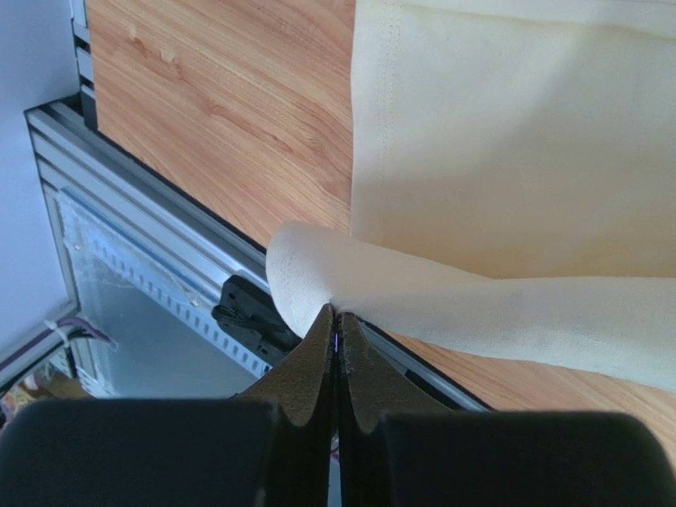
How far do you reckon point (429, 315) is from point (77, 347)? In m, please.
0.653 metres

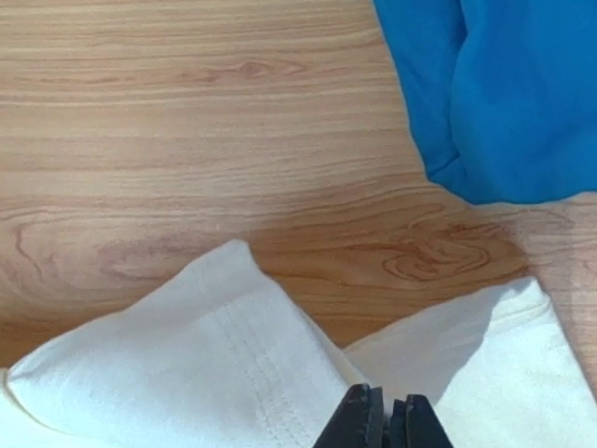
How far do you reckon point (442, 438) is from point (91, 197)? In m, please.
0.290 metres

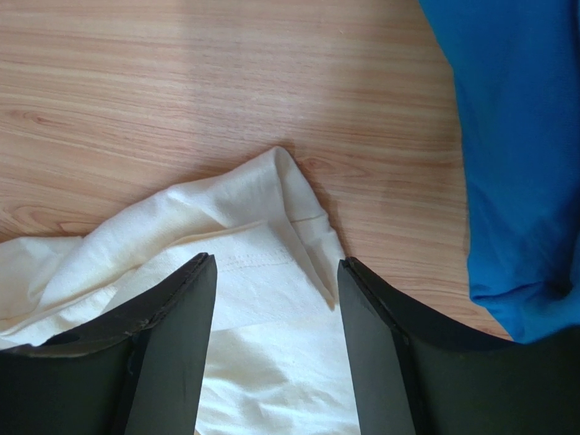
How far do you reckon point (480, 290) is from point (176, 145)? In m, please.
0.146 metres

